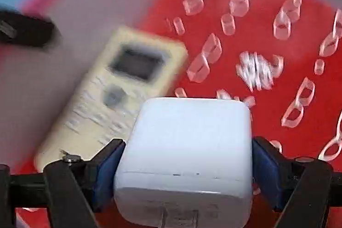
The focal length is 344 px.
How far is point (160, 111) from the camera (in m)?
0.135
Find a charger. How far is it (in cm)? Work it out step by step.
Location: (187, 159)
Opposite edges: (119, 163), (252, 168)
Size in pixels = sqrt((252 - 119)^2 + (168 - 163)^2) = 133 px
True size ≈ 4.6 cm
Depth = focal length * true size / size in pixels = 344 * 4.6 / 133 = 11.9 cm
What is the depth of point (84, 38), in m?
0.225
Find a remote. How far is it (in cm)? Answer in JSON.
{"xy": [114, 92], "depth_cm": 23.6}
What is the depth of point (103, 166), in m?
0.107
